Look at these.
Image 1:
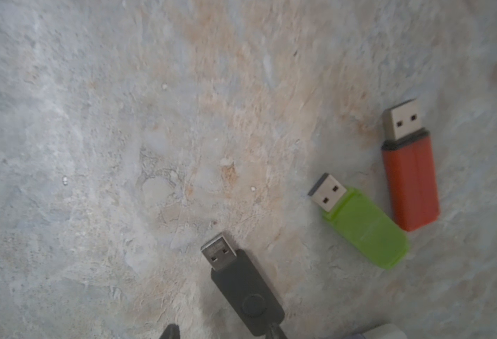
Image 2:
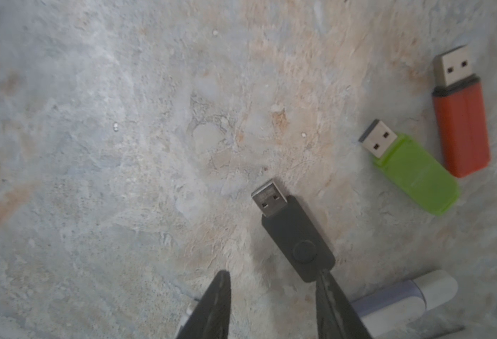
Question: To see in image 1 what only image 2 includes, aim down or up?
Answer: Down.

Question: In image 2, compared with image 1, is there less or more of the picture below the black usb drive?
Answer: More.

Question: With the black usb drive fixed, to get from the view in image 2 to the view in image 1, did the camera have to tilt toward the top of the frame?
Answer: Yes.

